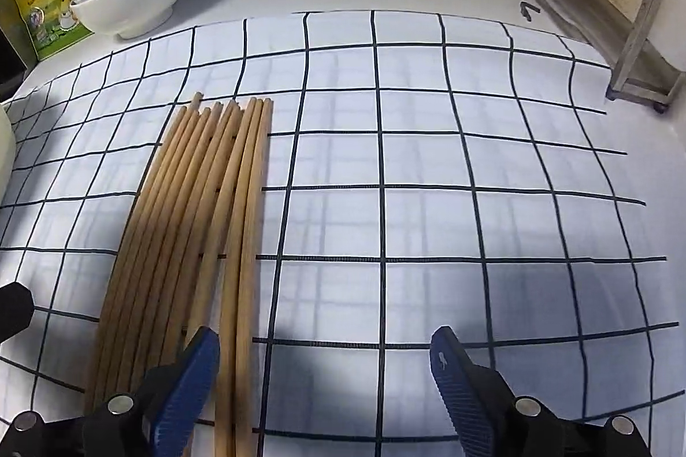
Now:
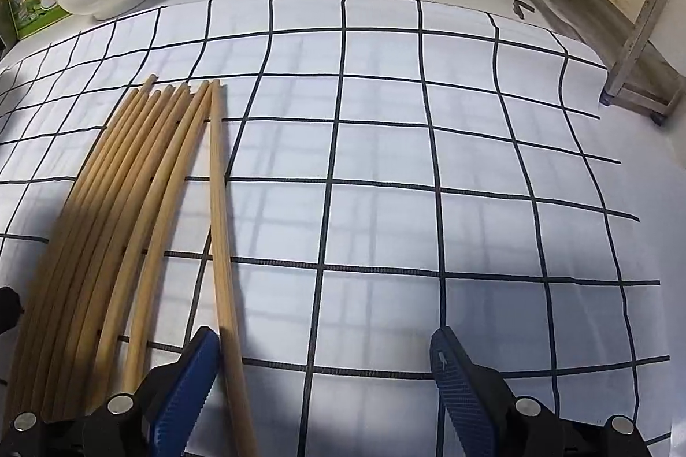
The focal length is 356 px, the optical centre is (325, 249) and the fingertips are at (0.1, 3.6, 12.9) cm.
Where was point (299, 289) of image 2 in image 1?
[366, 280]
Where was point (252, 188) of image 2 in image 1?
[313, 195]
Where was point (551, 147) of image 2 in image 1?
[565, 144]
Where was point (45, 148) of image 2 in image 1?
[96, 166]
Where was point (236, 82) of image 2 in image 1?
[282, 98]
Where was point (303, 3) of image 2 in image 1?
[334, 21]
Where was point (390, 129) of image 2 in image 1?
[427, 137]
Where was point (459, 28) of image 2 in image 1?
[478, 40]
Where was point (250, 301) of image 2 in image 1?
[323, 292]
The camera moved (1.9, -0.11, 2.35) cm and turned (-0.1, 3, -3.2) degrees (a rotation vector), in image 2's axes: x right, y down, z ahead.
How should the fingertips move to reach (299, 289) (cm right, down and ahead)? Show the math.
In image 1: (366, 280)
Lens distortion: small
Corrected for the turn = (366, 280) rotated by (0.1, -3, 3.2) degrees = (345, 281)
Parallax in x = 345 - 299 = 46 px
Pixels from centre = 345 - 325 = 20 px
Depth = (focal length * move right - pixels from centre * move ahead) / parallax = (356 * 1.9 - 20 * 2.35) / 46 = (676.4 - 47) / 46 = 629.4 / 46 = 13.7 cm
Right of the camera = (x - centre x) * depth / focal length = (299 - 325) * 13.7 / 356 = -1.0 cm
Down from the camera = (y - centre y) * depth / focal length = (289 - 249) * 13.7 / 356 = 1.5 cm
From the fingertips = (right, down, depth) - fingertips = (-1.0, 1.5, 13.7) - (0.1, 3.6, 12.9) = (-1.1, -2.1, 0.8) cm
Is that point where the fingertips would close? no
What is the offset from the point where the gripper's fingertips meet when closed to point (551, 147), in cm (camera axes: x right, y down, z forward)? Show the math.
In image 1: (565, 144)
Lens distortion: too large to triangulate
Estimated depth ~ 16.0 cm
Right of the camera ~ 12.3 cm
Down from the camera ~ -5.6 cm
From the fingertips = (right, down, depth) - fingertips = (12.3, -5.6, 16.0) - (0.1, 3.6, 12.9) = (12.2, -9.2, 3.1) cm
Is that point where the fingertips would close? no
